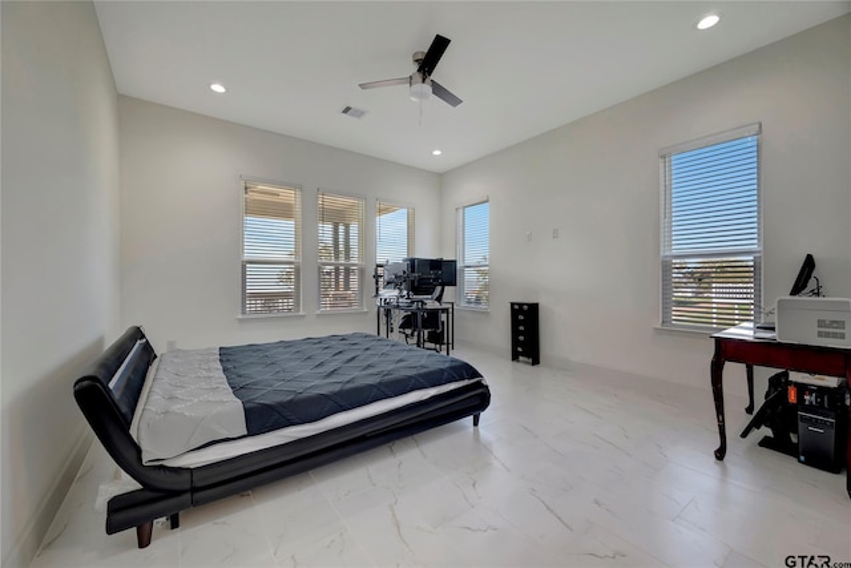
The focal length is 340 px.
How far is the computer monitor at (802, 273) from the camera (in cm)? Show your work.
Opposite edges: (812, 254), (793, 296)
Real span ≈ 34.5 cm
Span in pixels = sqrt((812 - 793)^2 + (296 - 254)^2) = 46 px
Depth = focal length * real span / span in pixels = 340 * 34.5 / 46 = 255.0 cm
